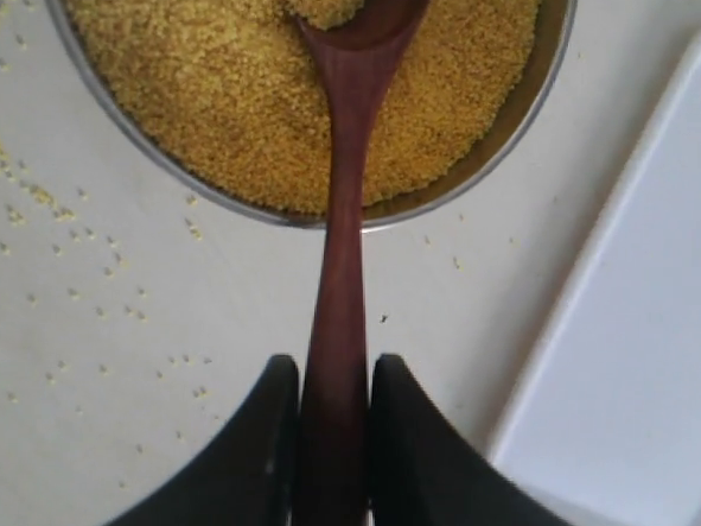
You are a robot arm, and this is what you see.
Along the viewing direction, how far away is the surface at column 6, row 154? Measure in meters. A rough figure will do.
0.17

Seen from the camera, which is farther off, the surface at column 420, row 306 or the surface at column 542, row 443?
surface at column 542, row 443

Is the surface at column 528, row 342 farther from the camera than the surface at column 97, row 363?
Yes.

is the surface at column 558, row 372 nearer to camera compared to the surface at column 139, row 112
No.

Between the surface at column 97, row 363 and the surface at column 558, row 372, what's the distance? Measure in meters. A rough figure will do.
0.20

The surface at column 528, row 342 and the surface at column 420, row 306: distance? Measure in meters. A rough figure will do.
0.06

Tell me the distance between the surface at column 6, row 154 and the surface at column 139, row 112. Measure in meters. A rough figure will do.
0.06

